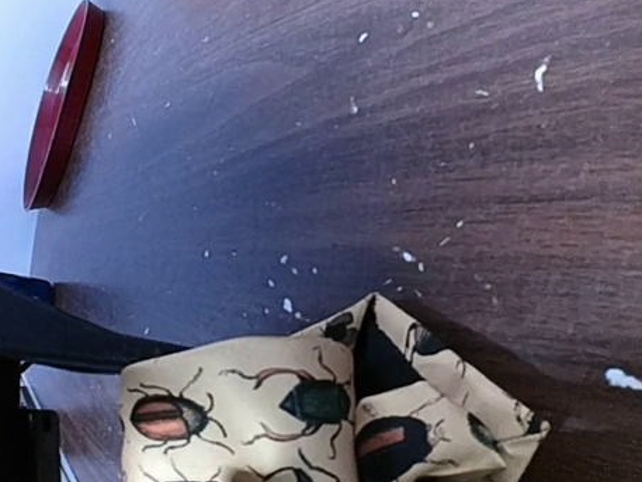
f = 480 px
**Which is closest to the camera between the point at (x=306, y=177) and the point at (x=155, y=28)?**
the point at (x=306, y=177)

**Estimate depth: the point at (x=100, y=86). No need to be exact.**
0.43 m

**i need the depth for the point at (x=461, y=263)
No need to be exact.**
0.11 m

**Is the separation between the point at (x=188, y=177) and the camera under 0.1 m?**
no

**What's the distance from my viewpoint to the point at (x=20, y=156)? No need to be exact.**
0.65 m

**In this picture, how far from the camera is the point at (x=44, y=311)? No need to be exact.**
0.12 m

